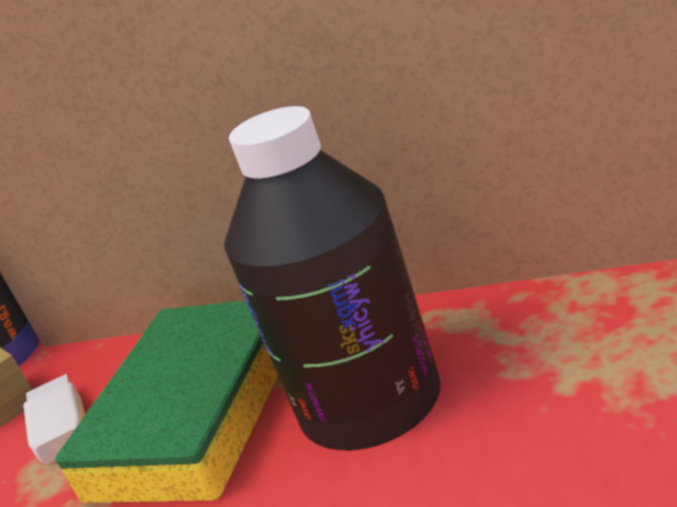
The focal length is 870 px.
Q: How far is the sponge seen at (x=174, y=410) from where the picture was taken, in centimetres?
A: 35.7 centimetres
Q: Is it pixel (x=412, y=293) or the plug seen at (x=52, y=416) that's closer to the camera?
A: pixel (x=412, y=293)
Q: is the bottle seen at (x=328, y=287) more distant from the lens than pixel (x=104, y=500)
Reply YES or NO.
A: NO
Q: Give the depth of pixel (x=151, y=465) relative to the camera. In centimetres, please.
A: 33.8 centimetres
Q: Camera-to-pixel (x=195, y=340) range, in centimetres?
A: 39.9 centimetres
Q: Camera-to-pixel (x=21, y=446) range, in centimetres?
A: 41.6 centimetres
